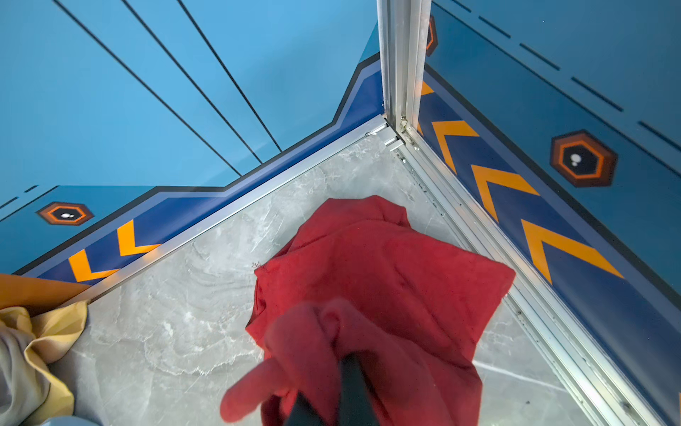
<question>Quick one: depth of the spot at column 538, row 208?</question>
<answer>Approx. 9.5 inches.</answer>
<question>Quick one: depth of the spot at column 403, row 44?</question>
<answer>Approx. 11.3 inches.</answer>
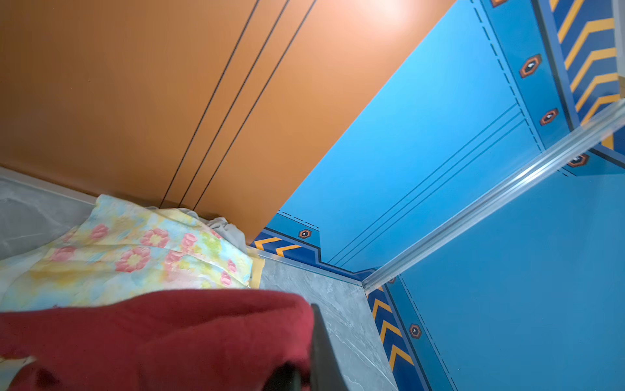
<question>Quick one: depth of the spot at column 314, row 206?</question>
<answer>Approx. 25.9 inches.</answer>
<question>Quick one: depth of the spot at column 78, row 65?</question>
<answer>Approx. 14.3 inches.</answer>
